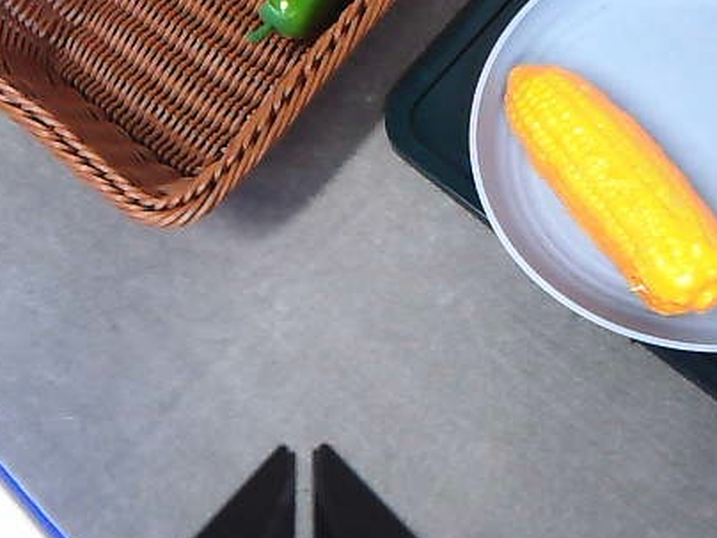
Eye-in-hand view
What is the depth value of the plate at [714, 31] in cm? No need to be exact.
around 39 centimetres
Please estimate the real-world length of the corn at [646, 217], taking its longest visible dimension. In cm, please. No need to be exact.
around 13 centimetres
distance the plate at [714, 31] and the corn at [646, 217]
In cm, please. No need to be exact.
around 12 centimetres
